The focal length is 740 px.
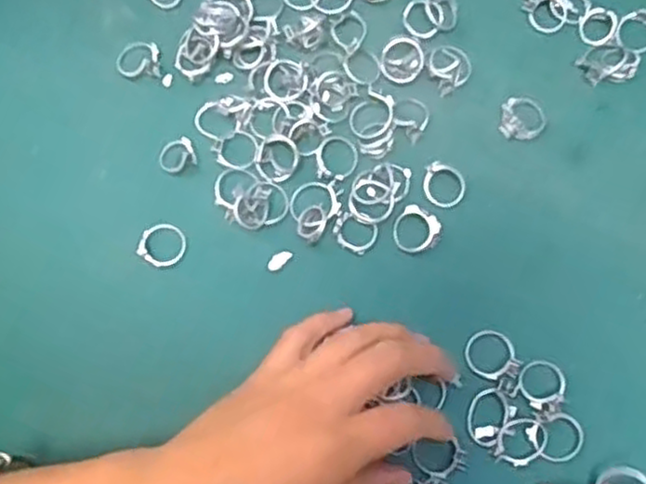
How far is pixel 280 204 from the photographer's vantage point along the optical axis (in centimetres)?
35.9

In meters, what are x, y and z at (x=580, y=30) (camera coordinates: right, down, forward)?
(0.130, -0.107, 0.380)

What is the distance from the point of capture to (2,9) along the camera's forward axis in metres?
0.389

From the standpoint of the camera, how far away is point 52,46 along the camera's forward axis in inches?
15.08

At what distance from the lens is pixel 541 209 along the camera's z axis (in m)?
0.362

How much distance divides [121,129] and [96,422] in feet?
0.471

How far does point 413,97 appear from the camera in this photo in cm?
37.4

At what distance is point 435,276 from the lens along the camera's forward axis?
353 mm

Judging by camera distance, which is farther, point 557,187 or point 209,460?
point 557,187

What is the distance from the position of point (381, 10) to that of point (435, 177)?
9.5cm

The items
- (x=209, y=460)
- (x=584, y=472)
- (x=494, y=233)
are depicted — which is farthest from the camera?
(x=494, y=233)

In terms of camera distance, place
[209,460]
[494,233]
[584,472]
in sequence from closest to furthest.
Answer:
[209,460] < [584,472] < [494,233]

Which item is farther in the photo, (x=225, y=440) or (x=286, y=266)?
(x=286, y=266)

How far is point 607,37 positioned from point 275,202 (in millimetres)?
187

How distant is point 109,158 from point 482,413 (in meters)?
0.217

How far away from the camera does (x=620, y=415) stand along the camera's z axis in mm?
334

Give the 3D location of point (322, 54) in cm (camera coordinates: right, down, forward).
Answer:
(-0.1, -9.6, 38.0)

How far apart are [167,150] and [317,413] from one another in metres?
0.160

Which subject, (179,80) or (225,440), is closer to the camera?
(225,440)

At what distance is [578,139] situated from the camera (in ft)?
1.211

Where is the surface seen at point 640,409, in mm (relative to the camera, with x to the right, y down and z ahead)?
(143, 75, 336)

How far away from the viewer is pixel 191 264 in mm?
353

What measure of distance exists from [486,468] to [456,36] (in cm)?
21.2
